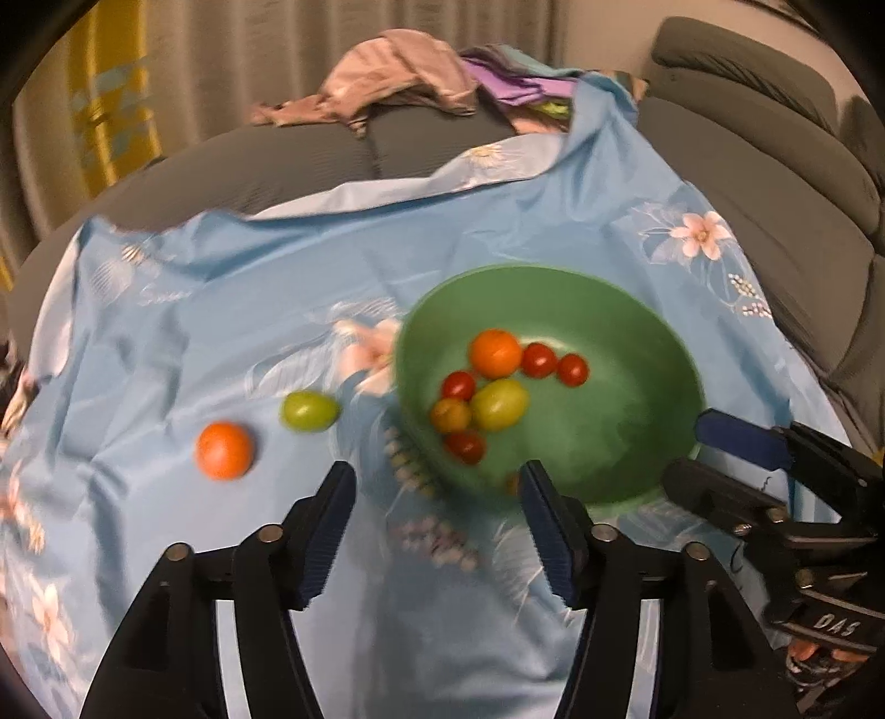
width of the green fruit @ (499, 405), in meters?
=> 0.043 m
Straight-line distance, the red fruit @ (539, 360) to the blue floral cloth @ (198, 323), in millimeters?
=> 387 mm
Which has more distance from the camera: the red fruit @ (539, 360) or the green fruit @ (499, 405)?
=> the red fruit
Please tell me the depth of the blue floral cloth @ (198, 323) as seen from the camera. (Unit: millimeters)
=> 336 mm
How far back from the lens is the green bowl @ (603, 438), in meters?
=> 0.244 m
